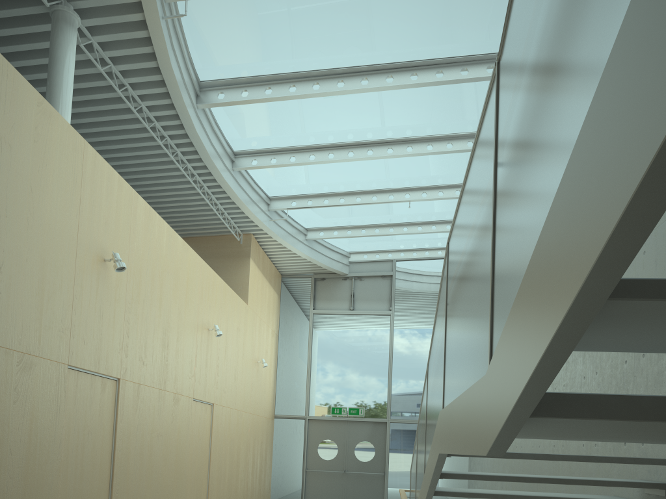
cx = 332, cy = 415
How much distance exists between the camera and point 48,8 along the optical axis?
501cm

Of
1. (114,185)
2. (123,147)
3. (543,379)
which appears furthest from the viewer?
(123,147)

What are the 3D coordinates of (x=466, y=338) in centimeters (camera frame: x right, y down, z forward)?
(55, -31, 227)

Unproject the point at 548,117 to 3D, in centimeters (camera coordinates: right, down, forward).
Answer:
(44, -60, 112)

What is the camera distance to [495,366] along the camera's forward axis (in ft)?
4.93

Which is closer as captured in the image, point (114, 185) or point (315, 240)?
point (114, 185)

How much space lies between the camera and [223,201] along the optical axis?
927 cm

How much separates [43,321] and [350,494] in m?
9.60

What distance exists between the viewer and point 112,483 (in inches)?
227

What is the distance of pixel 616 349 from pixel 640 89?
85 centimetres

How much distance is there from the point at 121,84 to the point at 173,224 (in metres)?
4.05

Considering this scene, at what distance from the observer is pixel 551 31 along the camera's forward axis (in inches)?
43.9

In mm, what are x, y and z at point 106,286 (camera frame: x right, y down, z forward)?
(-2245, -1278, 5488)

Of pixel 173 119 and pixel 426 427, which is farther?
pixel 173 119

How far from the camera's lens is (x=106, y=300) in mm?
5501

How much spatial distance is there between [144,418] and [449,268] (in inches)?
174

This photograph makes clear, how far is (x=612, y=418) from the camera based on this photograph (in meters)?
1.44

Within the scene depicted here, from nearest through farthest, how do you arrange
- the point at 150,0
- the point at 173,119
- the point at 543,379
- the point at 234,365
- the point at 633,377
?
the point at 543,379 < the point at 633,377 < the point at 150,0 < the point at 173,119 < the point at 234,365

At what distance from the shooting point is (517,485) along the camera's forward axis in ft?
26.2

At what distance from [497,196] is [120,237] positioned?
5006 millimetres

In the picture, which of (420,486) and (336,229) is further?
(336,229)

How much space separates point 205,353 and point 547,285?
7.79 m

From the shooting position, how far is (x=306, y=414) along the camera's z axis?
13461mm
